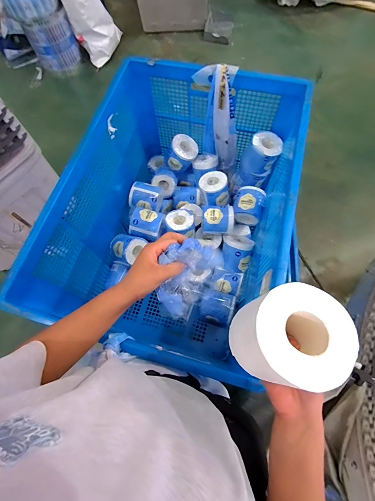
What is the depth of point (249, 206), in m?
0.89
